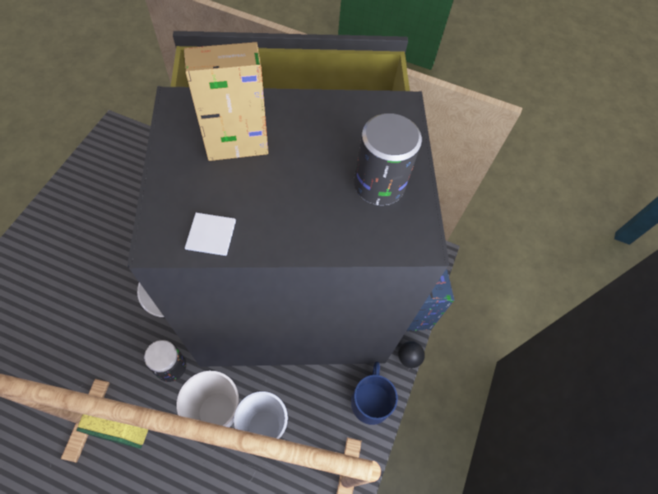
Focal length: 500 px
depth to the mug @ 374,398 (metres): 1.075
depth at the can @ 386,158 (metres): 0.598
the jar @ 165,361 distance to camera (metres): 0.992
